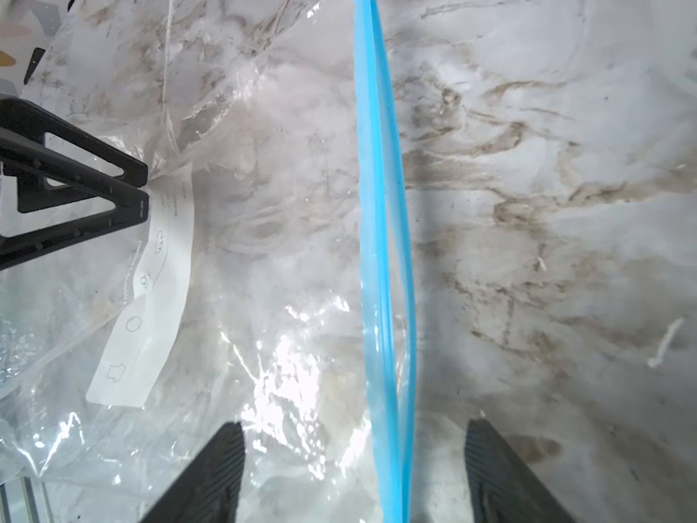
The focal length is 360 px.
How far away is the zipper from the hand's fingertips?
3.4 inches

